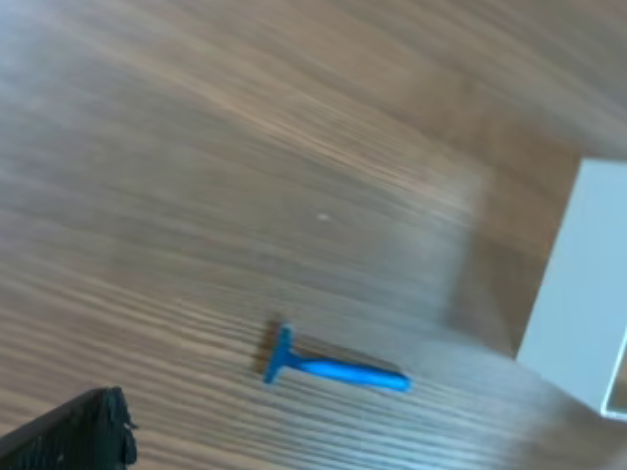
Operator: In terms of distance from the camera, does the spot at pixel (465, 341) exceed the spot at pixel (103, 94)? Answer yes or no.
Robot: yes
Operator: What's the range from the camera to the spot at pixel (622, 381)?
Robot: approx. 541 mm
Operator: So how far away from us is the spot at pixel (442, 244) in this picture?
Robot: approx. 461 mm
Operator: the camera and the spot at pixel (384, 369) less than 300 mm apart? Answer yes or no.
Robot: no
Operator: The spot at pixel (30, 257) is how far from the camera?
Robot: approx. 386 mm
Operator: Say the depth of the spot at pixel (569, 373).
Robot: approx. 442 mm
